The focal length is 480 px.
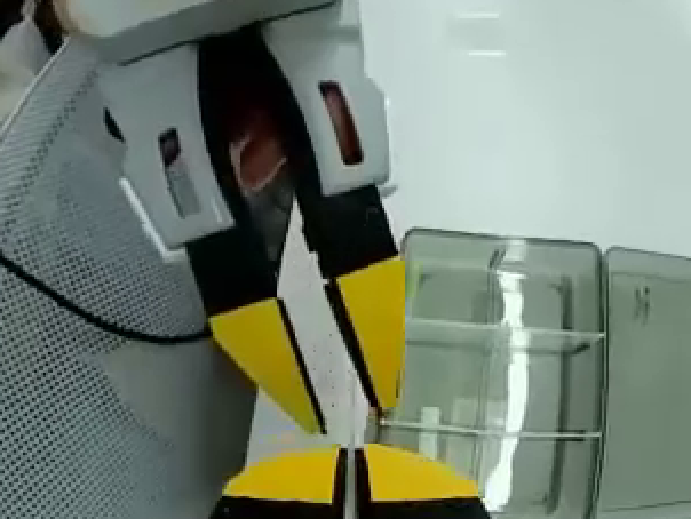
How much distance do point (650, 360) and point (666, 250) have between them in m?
0.09

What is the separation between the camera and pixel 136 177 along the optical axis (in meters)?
0.13

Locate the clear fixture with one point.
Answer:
[570, 373]

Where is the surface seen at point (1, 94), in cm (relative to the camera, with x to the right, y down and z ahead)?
(-20.4, -9.5, 22.1)

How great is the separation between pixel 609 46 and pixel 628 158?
0.408 ft

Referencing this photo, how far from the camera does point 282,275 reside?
0.32m

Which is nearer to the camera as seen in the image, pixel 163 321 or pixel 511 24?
pixel 163 321

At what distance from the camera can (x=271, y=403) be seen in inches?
11.42

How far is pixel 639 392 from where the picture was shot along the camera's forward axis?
0.23 metres

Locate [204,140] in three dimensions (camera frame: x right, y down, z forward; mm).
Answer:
(-39, -33, 129)

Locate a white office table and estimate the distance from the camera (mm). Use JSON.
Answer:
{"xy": [639, 19], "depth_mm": 369}

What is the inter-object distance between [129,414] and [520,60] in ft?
1.28

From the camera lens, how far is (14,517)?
0.18 meters

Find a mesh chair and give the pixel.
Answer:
[44, 430]

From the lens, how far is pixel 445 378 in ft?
0.92

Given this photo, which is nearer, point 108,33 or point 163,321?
point 108,33

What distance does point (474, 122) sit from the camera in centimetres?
34.4

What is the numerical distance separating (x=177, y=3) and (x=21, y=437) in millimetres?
217

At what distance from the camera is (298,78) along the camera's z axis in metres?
0.13

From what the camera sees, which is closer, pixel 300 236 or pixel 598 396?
pixel 598 396
